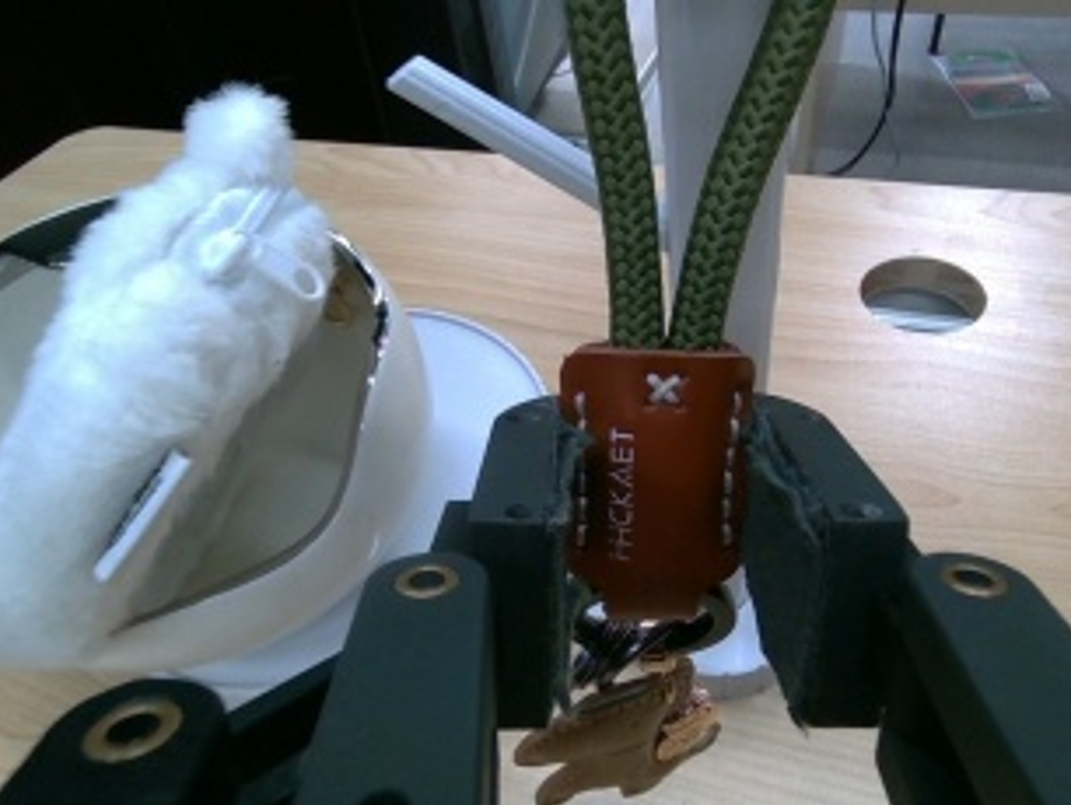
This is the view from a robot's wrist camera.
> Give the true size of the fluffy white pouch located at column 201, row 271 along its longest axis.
about 12.4 centimeters
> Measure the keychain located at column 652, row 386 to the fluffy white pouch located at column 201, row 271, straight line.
about 9.8 centimeters
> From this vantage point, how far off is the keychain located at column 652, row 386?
about 9.0 centimeters
